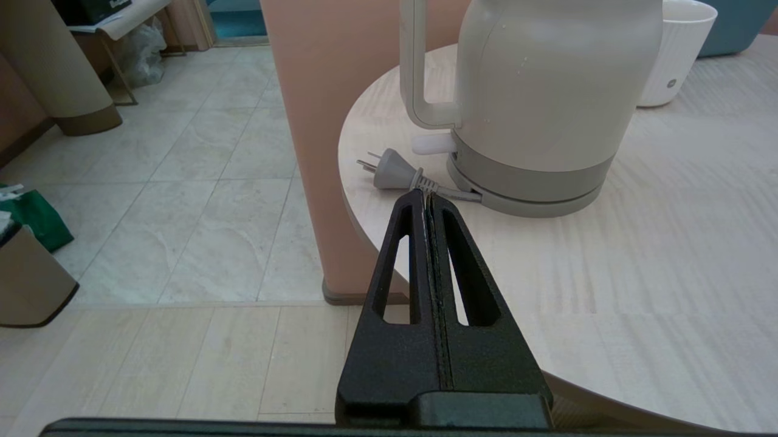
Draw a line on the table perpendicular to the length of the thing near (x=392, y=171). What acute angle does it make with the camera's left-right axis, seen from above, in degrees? 81 degrees
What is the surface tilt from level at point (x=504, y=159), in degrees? 86 degrees
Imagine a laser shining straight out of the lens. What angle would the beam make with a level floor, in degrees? 44 degrees
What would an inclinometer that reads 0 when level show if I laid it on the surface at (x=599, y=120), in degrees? 87 degrees
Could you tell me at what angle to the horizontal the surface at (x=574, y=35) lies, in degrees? 76 degrees
